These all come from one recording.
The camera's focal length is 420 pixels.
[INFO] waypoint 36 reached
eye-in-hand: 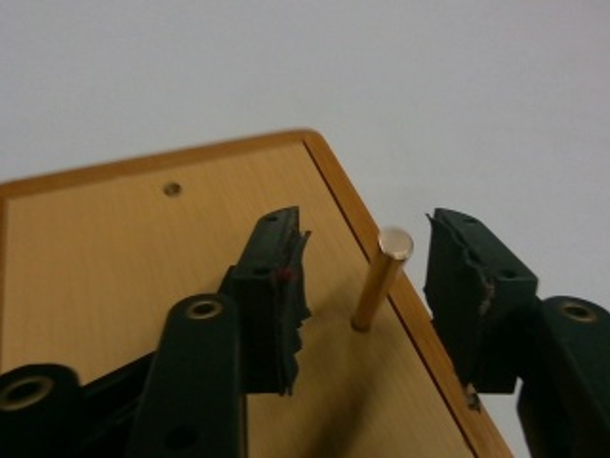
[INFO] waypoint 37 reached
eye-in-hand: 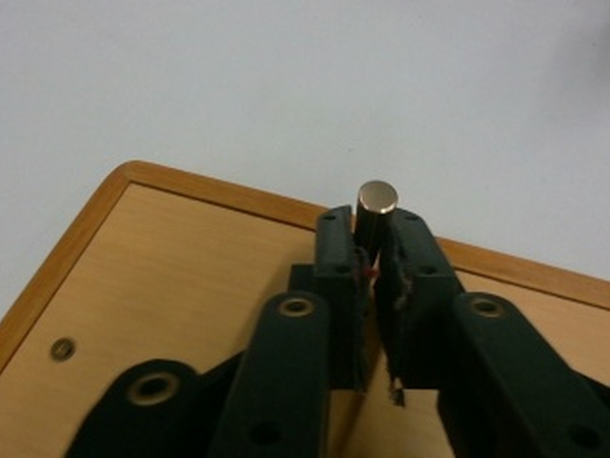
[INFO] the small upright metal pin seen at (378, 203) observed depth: 9 cm
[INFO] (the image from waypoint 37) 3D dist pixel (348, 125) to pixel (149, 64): 10 cm
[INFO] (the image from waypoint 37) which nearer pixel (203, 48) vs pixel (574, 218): pixel (574, 218)
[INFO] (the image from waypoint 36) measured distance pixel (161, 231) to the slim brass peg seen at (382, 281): 8 cm
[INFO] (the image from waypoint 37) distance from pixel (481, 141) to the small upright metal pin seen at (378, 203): 11 cm
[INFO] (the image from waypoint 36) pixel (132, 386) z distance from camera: 7 cm
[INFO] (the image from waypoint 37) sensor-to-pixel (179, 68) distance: 20 cm
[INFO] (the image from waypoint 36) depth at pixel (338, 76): 23 cm
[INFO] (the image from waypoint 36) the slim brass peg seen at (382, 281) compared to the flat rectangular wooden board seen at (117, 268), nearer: the slim brass peg
